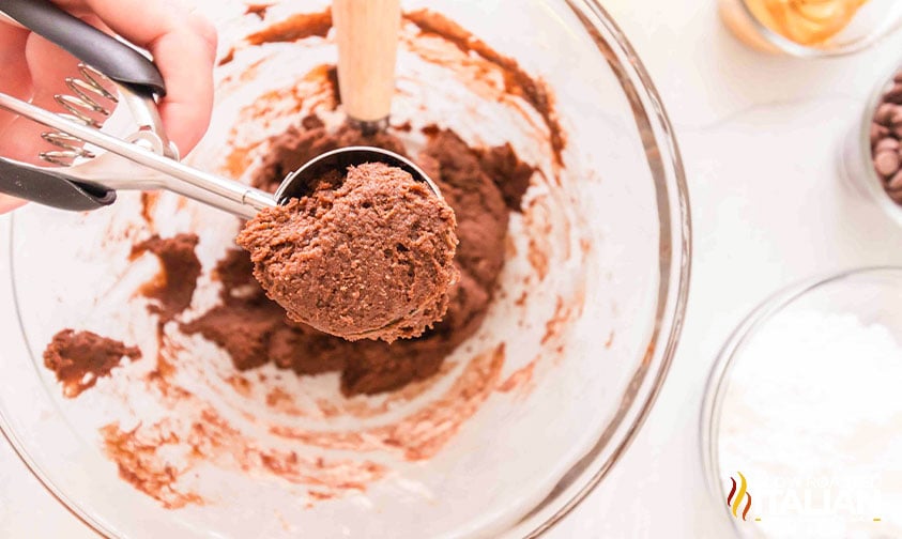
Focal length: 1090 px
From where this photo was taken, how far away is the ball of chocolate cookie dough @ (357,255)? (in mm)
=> I'd say 252mm.
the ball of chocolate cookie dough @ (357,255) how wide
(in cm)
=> I'd say 5.0cm.
